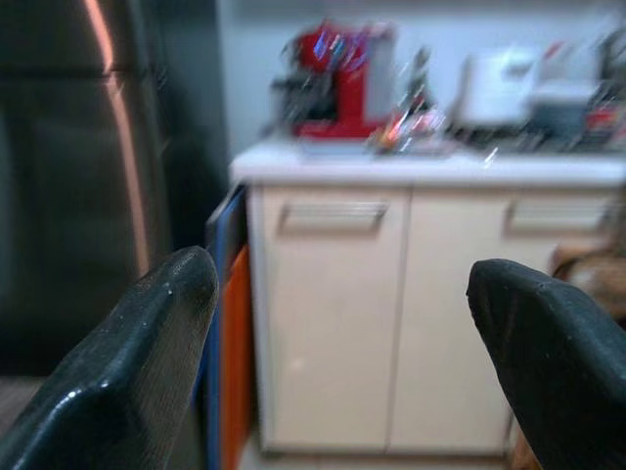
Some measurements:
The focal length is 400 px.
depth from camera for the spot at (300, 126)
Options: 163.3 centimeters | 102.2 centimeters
102.2 centimeters
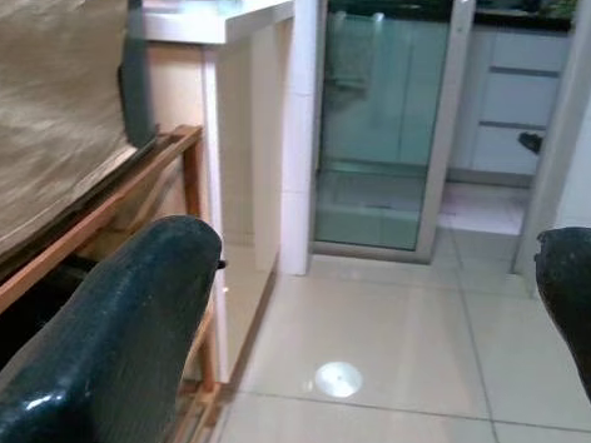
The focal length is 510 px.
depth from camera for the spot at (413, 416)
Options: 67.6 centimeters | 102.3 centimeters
102.3 centimeters
